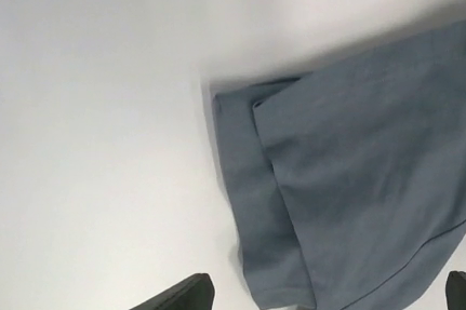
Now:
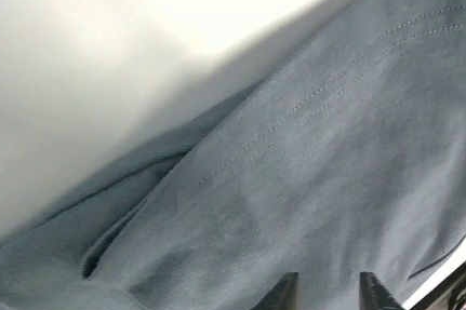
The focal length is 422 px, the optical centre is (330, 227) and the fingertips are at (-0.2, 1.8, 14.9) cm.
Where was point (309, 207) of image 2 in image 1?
[370, 143]
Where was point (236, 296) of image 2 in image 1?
[316, 180]
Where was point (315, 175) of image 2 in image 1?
[375, 124]
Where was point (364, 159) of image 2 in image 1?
[407, 123]
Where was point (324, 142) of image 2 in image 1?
[384, 105]
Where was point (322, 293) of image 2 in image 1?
[367, 203]
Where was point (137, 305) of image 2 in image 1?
[265, 157]
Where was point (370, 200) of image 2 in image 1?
[407, 149]
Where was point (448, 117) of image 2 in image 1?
[463, 110]
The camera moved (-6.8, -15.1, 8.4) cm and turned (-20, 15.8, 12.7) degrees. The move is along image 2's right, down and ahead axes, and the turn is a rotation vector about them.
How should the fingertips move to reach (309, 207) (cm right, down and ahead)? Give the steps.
In image 1: (370, 143)
Lens distortion: small
With the camera's turn undone = (370, 143) rotated by (20, -15.8, -12.7) degrees = (208, -27)
Shift in y = -27 - 207 = -234 px
Pixels from centre = -27 - 227 = -254 px
Depth = (focal length · move down - pixels from centre · move ahead) / shift = (422 · (-15.1) - (-254) · 8.4) / (-234) = (-6372.2 - (-2133.6)) / (-234) = -4238.6 / (-234) = 18.1 cm
Right of the camera = (x - centre x) · depth / focal length = (309 - 330) · 18.1 / 422 = -0.9 cm
Down from the camera = (y - centre y) · depth / focal length = (207 - 227) · 18.1 / 422 = -0.9 cm
Offset = (right, down, depth) - fingertips = (-0.9, -0.9, 18.1) - (-0.2, 1.8, 14.9) = (-0.7, -2.7, 3.2) cm
Between the fingers? no
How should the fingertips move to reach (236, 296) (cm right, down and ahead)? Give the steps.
In image 1: (316, 180)
Lens distortion: small
With the camera's turn undone = (316, 180) rotated by (20, -15.8, -12.7) degrees = (156, 30)
Shift in y = 30 - 296 = -266 px
Pixels from centre = 30 - 227 = -197 px
Depth = (focal length · move down - pixels from centre · move ahead) / shift = (422 · (-15.1) - (-197) · 8.4) / (-266) = (-6372.2 - (-1654.8)) / (-266) = -4717.4 / (-266) = 17.7 cm
Right of the camera = (x - centre x) · depth / focal length = (236 - 330) · 17.7 / 422 = -3.9 cm
Down from the camera = (y - centre y) · depth / focal length = (296 - 227) · 17.7 / 422 = 2.9 cm
Offset = (right, down, depth) - fingertips = (-3.9, 2.9, 17.7) - (-0.2, 1.8, 14.9) = (-3.7, 1.1, 2.8) cm
Between the fingers? no
